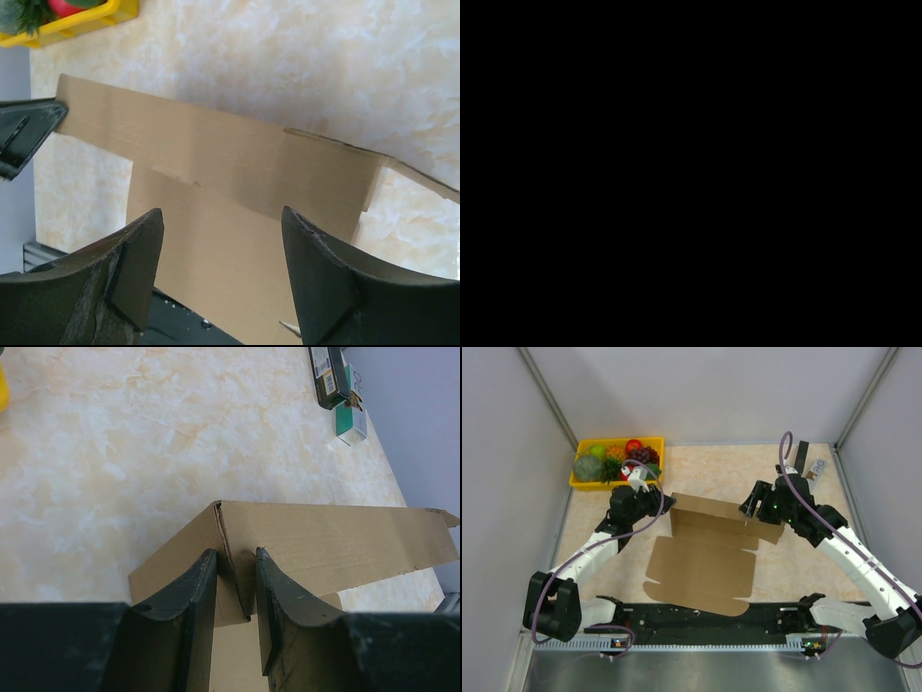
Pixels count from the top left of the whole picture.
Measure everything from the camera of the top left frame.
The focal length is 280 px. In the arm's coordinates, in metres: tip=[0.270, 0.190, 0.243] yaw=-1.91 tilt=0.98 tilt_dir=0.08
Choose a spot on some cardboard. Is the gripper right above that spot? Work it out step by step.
Cardboard: at (238, 173)
Going straight down, the gripper lands at: (258, 204)
Error right in the picture ≈ -0.015 m
Error up in the picture ≈ 0.021 m
Picture right, in the arm's axes = (cos(yaw), sin(yaw)) = (cos(-1.91), sin(-1.91)) = (-0.333, -0.943)
Picture up, in the arm's axes = (-sin(yaw), cos(yaw)) = (0.943, -0.333)
Move = error right × picture right + error up × picture up = -0.015 × (-0.333, -0.943) + 0.021 × (0.943, -0.333) = (0.025, 0.007) m
Target = tip + move = (0.270, 0.190) + (0.025, 0.007) = (0.295, 0.197) m
Length of the move = √(0.025² + 0.007²) = 0.026 m
Lined up (within 0.02 m)? 0.026 ≥ 0.02, so no
